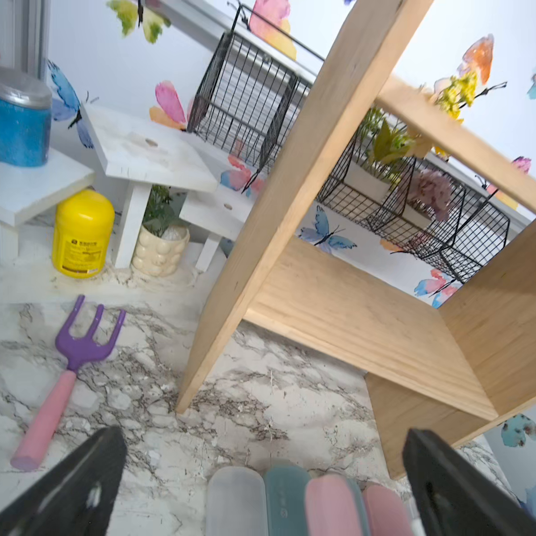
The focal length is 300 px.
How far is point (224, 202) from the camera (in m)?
0.563
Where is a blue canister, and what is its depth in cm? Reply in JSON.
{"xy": [14, 95], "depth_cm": 32.4}
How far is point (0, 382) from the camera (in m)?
0.348
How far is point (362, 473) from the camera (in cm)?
48.8
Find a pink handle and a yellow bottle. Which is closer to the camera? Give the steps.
Pink handle: pixel (26, 460), depth ≈ 30.1 cm
Yellow bottle: pixel (85, 213), depth ≈ 41.5 cm
Comparison: 30.1 < 41.5
Closer: pink handle
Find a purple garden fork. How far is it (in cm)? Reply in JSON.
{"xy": [79, 350], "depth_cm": 40.8}
